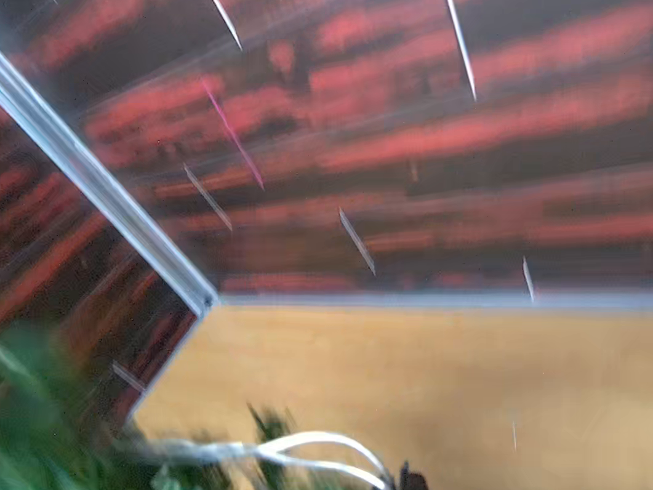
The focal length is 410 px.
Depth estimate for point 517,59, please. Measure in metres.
0.340 m.
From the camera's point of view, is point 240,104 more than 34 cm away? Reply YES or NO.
YES
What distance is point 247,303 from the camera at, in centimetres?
It's 83.8 cm away.
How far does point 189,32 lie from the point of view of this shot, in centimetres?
I'd estimate 48.9 cm.
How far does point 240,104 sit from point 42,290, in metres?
About 0.486 m, straight-line.
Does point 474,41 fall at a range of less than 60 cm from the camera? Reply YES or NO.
YES
